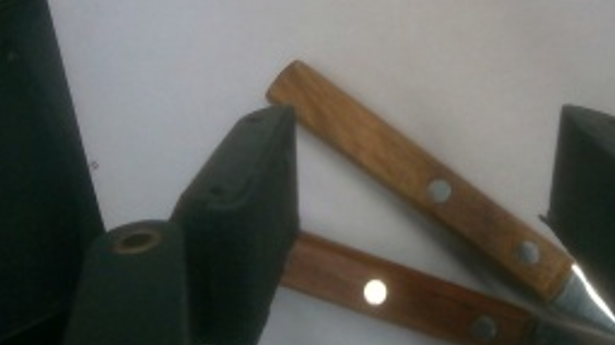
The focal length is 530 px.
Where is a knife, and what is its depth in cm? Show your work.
Position in the image: (348, 126)
Edge pixels: (440, 220), (467, 184)
Apparent size = sqrt((467 - 440)^2 + (220 - 184)^2) = 45 px
Physical size: about 1.2 cm
Distance from the camera = focal length * physical size / apparent size = 530 * 1.2 / 45 = 14.1 cm
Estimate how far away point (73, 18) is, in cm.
19.2
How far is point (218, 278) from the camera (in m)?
0.069
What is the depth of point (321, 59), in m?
0.173
